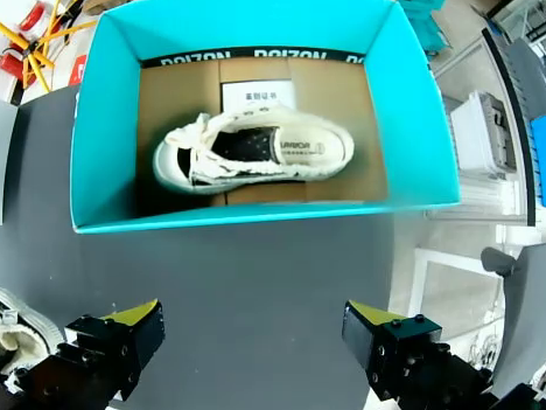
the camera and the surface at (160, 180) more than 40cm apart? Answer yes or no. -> no
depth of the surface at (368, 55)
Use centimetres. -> 34.3
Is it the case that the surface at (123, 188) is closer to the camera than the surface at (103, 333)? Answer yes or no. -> no
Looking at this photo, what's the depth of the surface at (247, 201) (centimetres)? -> 34.7
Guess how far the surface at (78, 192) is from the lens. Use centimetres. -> 18.8
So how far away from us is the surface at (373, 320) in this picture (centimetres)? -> 9.0
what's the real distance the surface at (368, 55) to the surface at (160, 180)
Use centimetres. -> 38.5
